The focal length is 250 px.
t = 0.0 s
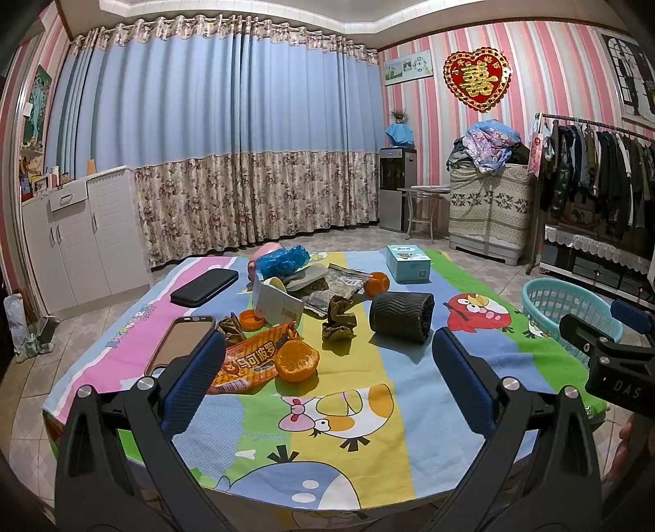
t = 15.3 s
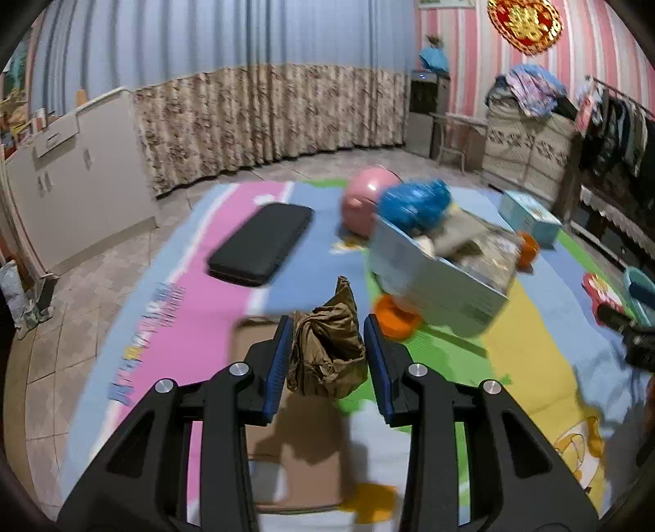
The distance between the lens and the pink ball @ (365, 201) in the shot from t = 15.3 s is 28.0 centimetres.
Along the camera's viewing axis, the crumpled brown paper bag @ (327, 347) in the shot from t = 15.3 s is 10.6 centimetres out.
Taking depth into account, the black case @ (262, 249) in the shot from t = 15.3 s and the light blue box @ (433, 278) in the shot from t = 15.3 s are 17.7 centimetres apart.
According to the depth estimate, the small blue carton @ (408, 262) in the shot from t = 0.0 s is 47.9 centimetres from the camera.
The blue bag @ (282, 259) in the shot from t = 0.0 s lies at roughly 42.8 centimetres from the camera.
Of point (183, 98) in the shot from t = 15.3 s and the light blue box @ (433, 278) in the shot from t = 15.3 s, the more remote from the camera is point (183, 98) in the shot from t = 15.3 s.
